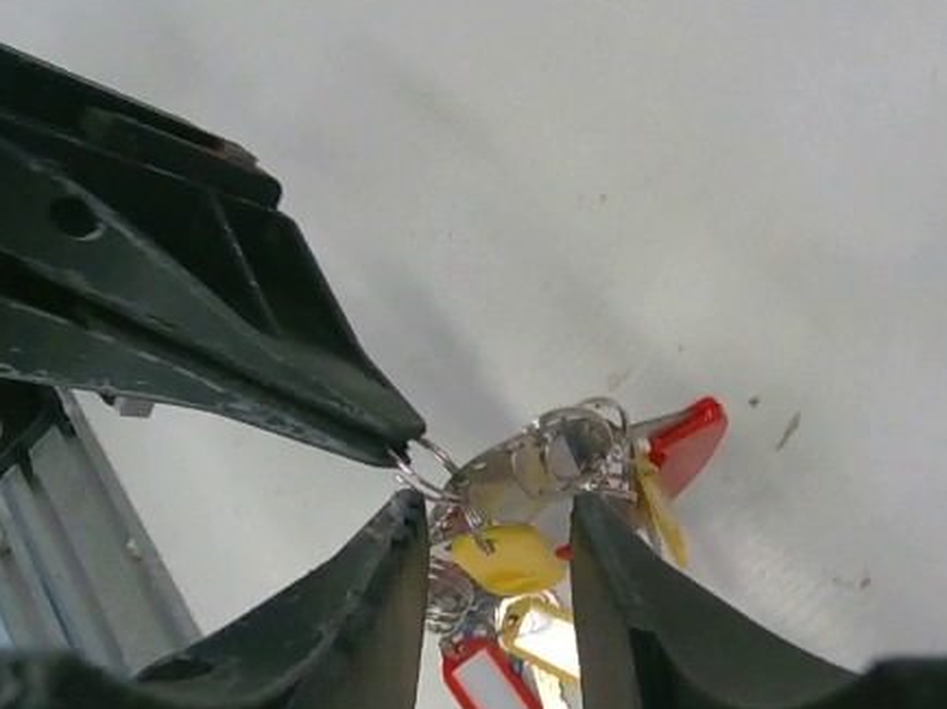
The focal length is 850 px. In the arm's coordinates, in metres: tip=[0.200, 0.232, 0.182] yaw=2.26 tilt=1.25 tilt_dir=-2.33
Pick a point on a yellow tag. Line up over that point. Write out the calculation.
Yellow tag: at (657, 489)
Where the gripper would land: (676, 613)
Error right in the picture ≈ 0.015 m, ignoring height (the point only appears left of the landing spot because of the viewpoint)
Error up in the picture ≈ 0.020 m
Picture right, in the arm's axes = (cos(yaw), sin(yaw)) = (cos(2.26), sin(2.26)) = (-0.636, 0.772)
Picture up, in the arm's axes = (-sin(yaw), cos(yaw)) = (-0.772, -0.636)
Move = error right × picture right + error up × picture up = 0.015 × (-0.636, 0.772) + 0.020 × (-0.772, -0.636) = (-0.025, -0.001) m
Goal = tip + move = (0.200, 0.232) + (-0.025, -0.001) = (0.175, 0.231) m
Length of the move = √((-0.025)² + (-0.001)²) = 0.025 m
Lined up before the move (within 0.02 m)? 0.025 ≥ 0.02, so no
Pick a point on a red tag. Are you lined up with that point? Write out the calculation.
Red tag: at (496, 699)
Where the gripper would land: (676, 613)
Error right in the picture ≈ -0.066 m
Error up in the picture ≈ -0.028 m
Picture right, in the arm's axes = (cos(yaw), sin(yaw)) = (cos(2.26), sin(2.26)) = (-0.636, 0.772)
Picture up, in the arm's axes = (-sin(yaw), cos(yaw)) = (-0.772, -0.636)
Move = error right × picture right + error up × picture up = -0.066 × (-0.636, 0.772) + (-0.028) × (-0.772, -0.636) = (0.064, -0.033) m
Goal = tip + move = (0.200, 0.232) + (0.064, -0.033) = (0.264, 0.199) m
Length of the move = √(0.064² + (-0.033)²) = 0.072 m
Lined up (within 0.02 m)? 0.072 ≥ 0.02, so no
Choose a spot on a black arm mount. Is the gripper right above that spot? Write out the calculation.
Black arm mount: at (16, 223)
Where the gripper would land: (676, 613)
Error right in the picture ≈ -0.084 m
Error up in the picture ≈ 0.055 m
Picture right, in the arm's axes = (cos(yaw), sin(yaw)) = (cos(2.26), sin(2.26)) = (-0.636, 0.772)
Picture up, in the arm's axes = (-sin(yaw), cos(yaw)) = (-0.772, -0.636)
Move = error right × picture right + error up × picture up = -0.084 × (-0.636, 0.772) + 0.055 × (-0.772, -0.636) = (0.011, -0.100) m
Goal = tip + move = (0.200, 0.232) + (0.011, -0.100) = (0.211, 0.132) m
Length of the move = √(0.011² + (-0.100)²) = 0.101 m
Lined up (within 0.02 m)? 0.101 ≥ 0.02, so no
